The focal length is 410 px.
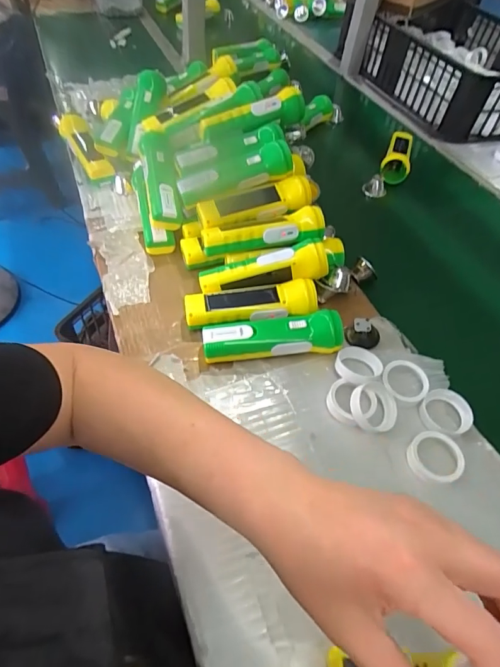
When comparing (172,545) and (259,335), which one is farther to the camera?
(259,335)

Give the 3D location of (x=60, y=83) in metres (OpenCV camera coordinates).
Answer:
(-0.414, -0.546, 0.888)

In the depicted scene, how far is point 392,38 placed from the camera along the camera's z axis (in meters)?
0.984

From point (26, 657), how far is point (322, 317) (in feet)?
1.280

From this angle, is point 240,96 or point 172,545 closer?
point 172,545

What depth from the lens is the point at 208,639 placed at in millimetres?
320

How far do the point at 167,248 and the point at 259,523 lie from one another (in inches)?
17.56

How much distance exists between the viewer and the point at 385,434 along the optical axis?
0.434m

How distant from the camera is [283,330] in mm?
474

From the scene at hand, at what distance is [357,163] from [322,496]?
1.104 metres

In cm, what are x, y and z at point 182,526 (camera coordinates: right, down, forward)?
(-6.1, 17.4, 36.8)

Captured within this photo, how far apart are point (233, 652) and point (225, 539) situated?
0.079 meters

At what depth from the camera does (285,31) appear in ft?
4.797

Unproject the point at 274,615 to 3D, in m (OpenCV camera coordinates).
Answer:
(0.020, 0.227, 0.327)

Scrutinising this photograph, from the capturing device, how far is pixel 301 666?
1.017 ft

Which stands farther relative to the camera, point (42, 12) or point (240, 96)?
point (42, 12)

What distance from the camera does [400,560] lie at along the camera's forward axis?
0.184 meters

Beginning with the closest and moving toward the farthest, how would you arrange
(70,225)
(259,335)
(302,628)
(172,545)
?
(302,628) → (172,545) → (259,335) → (70,225)

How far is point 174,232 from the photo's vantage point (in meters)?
0.582

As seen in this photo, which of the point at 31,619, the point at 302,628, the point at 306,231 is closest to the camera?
the point at 31,619

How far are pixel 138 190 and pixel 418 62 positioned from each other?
76.5cm

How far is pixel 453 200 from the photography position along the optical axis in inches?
38.07

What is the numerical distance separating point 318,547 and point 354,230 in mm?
1018
